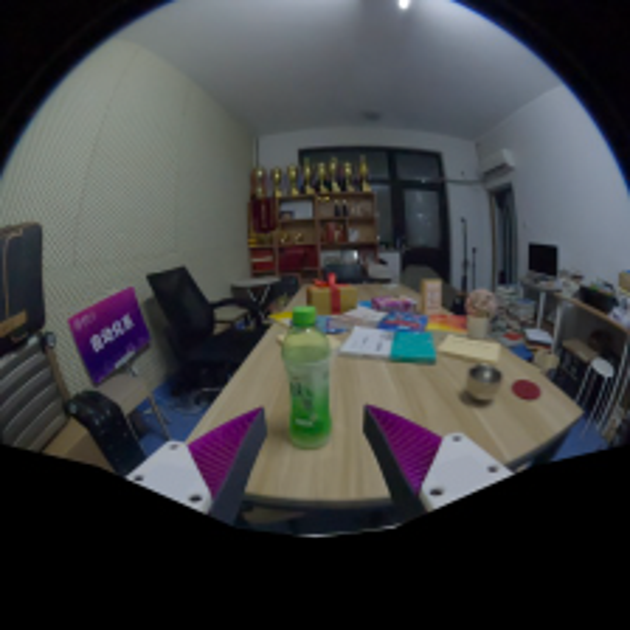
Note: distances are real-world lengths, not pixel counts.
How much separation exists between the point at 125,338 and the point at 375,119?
3754 millimetres

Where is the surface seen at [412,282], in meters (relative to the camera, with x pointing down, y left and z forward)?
(-0.374, -1.152, 2.801)

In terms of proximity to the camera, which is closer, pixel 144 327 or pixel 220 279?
pixel 144 327

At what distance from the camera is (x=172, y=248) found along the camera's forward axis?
65.15 inches

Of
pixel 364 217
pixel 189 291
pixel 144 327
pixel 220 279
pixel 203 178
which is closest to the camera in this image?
pixel 144 327

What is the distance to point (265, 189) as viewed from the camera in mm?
3079

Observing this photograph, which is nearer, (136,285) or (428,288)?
(428,288)

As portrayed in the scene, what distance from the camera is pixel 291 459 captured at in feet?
1.00

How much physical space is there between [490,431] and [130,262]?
5.996 feet

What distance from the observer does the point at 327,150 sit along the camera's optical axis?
2983mm

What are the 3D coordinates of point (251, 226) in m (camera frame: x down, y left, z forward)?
(-1.200, 0.892, 3.156)

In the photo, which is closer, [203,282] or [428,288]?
[428,288]

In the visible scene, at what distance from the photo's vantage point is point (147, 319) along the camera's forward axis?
1.42 m

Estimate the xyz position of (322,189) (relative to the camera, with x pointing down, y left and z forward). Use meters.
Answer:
(-1.655, -0.073, 2.997)

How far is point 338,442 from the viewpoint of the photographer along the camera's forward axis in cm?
33.7

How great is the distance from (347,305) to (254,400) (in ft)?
2.15

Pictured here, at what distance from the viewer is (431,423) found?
1.172 feet

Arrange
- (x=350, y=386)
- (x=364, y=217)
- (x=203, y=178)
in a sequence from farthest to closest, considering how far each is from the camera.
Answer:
1. (x=364, y=217)
2. (x=203, y=178)
3. (x=350, y=386)

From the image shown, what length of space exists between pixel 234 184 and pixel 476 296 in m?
2.89

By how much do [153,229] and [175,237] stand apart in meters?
0.29

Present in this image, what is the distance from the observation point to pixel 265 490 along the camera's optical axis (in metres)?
0.24

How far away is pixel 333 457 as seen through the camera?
0.31 meters

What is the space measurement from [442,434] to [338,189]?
10.541 ft
